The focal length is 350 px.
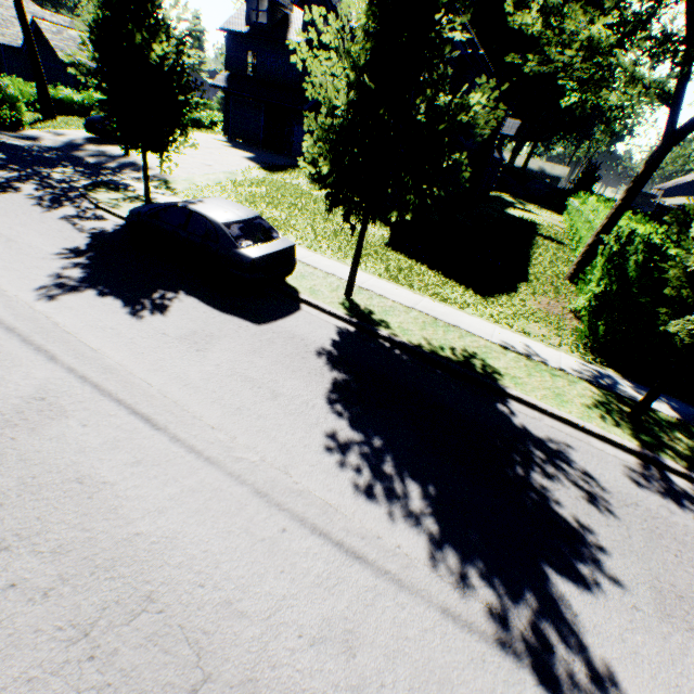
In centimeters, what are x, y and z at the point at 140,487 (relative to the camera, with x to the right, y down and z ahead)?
(-240, 163, 403)

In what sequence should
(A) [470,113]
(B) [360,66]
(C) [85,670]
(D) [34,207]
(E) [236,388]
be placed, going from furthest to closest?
(D) [34,207]
(A) [470,113]
(B) [360,66]
(E) [236,388]
(C) [85,670]

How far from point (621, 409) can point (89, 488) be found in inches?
383

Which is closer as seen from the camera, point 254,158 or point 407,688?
point 407,688

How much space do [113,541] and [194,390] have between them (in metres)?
2.35

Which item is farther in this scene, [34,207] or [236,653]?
[34,207]

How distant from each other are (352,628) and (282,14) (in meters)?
35.1

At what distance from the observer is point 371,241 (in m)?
14.6

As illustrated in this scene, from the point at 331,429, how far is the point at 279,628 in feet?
8.52

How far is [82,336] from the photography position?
5988mm

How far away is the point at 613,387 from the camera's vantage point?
8.45 m

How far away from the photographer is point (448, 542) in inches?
168

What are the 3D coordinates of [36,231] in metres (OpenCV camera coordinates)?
(-8.06, -3.00, 9.00)

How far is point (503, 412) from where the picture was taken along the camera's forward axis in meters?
6.81

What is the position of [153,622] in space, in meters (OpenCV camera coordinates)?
(-1.71, 2.43, 3.06)

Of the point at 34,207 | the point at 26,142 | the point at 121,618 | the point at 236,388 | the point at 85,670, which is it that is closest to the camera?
the point at 85,670

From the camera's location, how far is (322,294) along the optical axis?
367 inches

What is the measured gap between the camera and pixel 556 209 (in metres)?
38.3

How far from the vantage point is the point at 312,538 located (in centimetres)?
397

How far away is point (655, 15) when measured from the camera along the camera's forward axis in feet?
31.2

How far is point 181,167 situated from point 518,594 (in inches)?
846

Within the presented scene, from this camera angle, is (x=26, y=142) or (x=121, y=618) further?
(x=26, y=142)

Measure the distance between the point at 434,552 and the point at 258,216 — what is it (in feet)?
26.8
